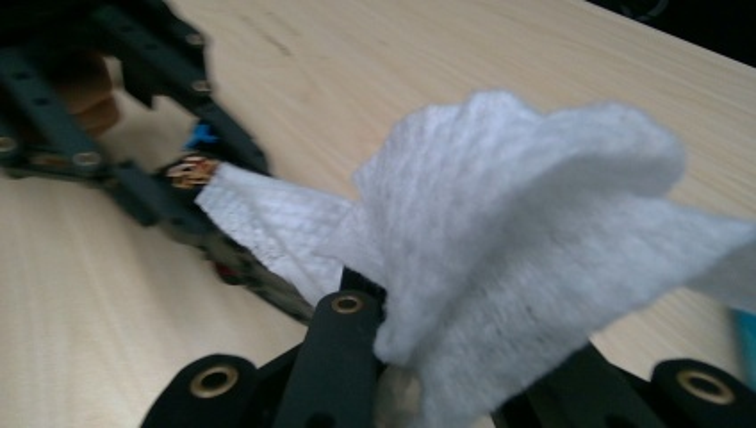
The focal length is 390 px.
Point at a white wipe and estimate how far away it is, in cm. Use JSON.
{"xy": [516, 232], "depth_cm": 6.2}
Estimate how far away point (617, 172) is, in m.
0.057
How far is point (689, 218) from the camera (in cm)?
5.4
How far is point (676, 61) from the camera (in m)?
0.352
